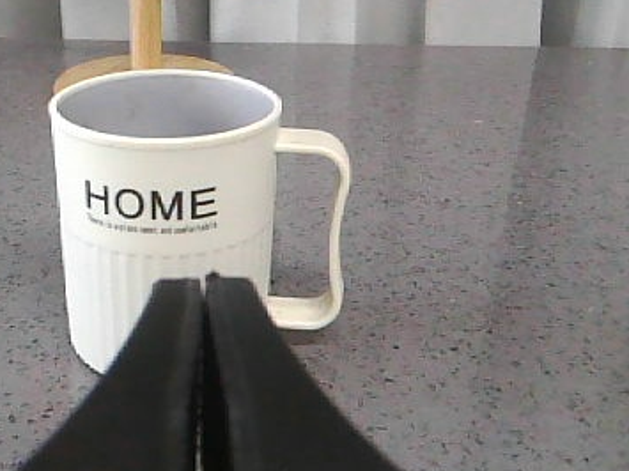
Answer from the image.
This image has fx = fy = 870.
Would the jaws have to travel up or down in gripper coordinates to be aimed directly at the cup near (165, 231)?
It's down.

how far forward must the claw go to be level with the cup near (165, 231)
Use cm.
Something like 15.8 cm.

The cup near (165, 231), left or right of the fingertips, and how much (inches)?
I'd say 0.6 in to the left.

